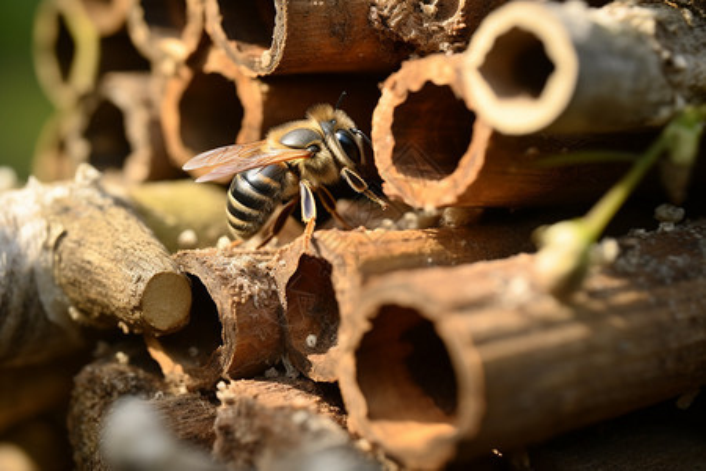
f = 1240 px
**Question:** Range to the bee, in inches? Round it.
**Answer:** The bee lies at roughly 4 in from the camera.

